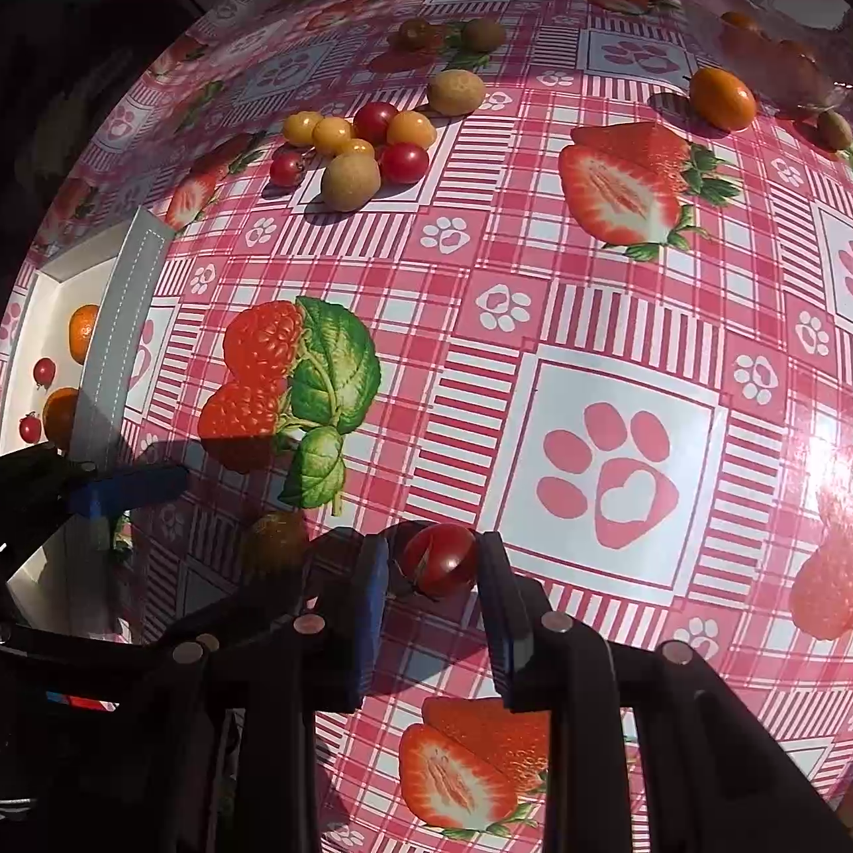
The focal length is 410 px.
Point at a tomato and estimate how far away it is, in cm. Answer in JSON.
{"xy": [440, 560], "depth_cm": 11.3}
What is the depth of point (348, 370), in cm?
15.0
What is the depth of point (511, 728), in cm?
11.8
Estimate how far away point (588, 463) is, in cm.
12.3
